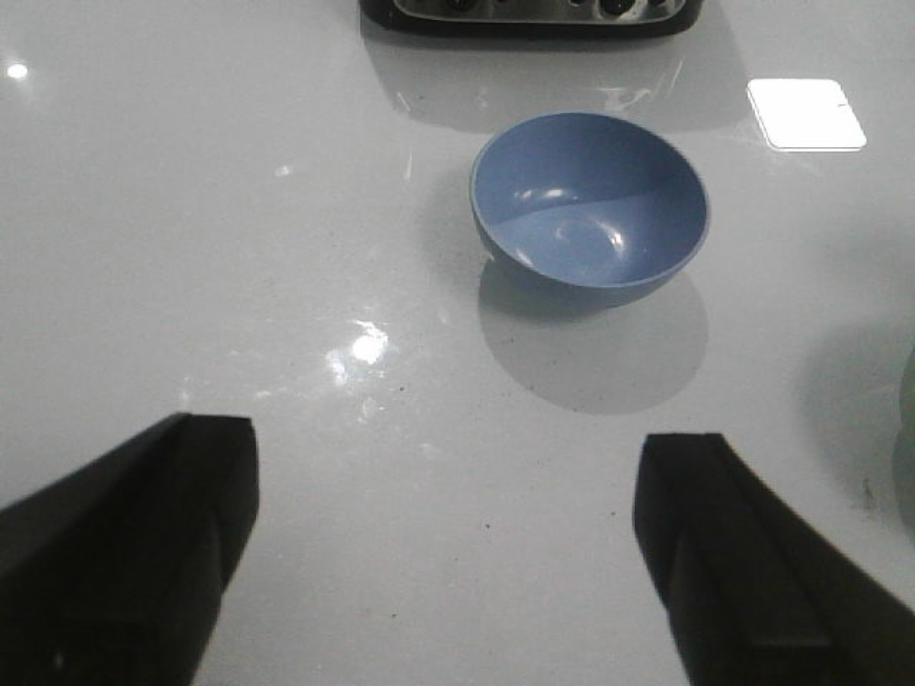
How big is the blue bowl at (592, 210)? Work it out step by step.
Physical size: about 13.2 cm
Edges: (474, 170), (699, 245)
Size in pixels = sqrt((699 - 474)^2 + (245 - 170)^2) = 237 px
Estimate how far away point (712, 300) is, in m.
0.429
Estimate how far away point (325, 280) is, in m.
0.422
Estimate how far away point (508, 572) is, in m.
0.332
